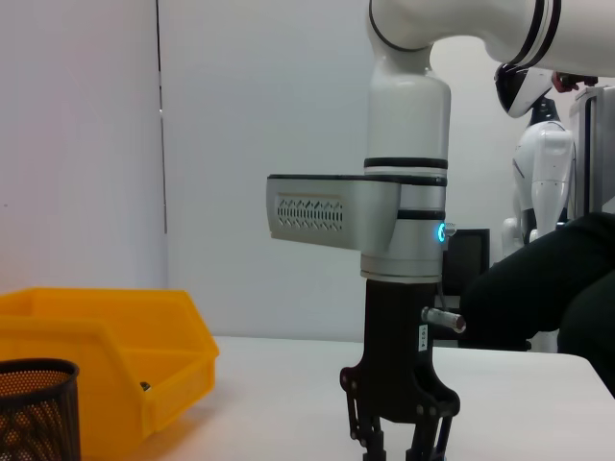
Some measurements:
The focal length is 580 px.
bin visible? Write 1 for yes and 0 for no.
1
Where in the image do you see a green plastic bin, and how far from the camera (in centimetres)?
I can't answer that: there isn't a green plastic bin in the photo.
